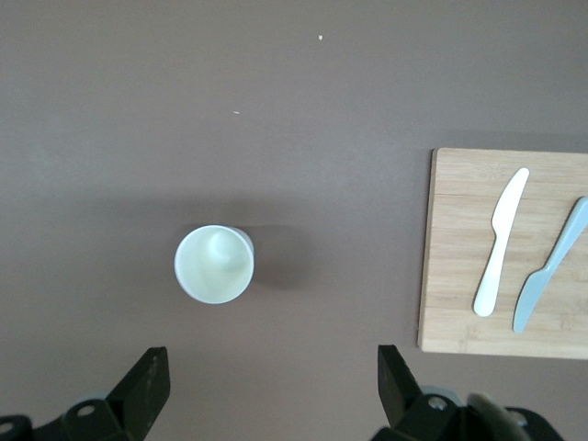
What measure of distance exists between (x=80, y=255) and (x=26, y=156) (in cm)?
13.1

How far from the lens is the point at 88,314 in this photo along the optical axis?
42.8 cm

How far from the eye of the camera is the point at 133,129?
40.8cm

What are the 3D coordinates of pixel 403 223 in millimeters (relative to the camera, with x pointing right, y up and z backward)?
(126, -2, -415)

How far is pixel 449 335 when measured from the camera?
0.415 metres

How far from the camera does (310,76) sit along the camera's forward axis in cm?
40.1

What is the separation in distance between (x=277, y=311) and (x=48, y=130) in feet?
1.122

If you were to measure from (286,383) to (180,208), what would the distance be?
0.248m

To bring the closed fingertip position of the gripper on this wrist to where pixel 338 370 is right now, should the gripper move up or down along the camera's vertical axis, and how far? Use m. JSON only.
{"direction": "down", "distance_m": 0.122}

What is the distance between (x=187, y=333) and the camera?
0.430 m

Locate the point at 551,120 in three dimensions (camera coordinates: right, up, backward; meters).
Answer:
(0.292, 0.116, -0.402)

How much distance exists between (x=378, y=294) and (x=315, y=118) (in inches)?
8.60

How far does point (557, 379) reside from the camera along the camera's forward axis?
0.430 meters

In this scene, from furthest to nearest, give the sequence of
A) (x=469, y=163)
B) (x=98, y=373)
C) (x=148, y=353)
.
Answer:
1. (x=98, y=373)
2. (x=469, y=163)
3. (x=148, y=353)

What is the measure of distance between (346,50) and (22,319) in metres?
0.501

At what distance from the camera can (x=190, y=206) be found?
416mm

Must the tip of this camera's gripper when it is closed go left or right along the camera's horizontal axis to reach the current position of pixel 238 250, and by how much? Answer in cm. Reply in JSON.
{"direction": "left", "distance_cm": 5.7}

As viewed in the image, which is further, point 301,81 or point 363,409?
point 363,409

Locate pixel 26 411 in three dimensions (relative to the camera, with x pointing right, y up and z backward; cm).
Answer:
(-33.6, -23.6, -44.0)

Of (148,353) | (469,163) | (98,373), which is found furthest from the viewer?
(98,373)

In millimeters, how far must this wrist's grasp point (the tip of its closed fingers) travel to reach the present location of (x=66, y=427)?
85

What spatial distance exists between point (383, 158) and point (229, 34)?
0.734 feet

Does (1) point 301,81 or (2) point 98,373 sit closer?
(1) point 301,81

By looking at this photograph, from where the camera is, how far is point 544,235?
401 millimetres

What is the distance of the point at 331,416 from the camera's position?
43.7 centimetres

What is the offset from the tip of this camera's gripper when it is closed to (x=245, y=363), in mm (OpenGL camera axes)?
(-51, -113, -269)
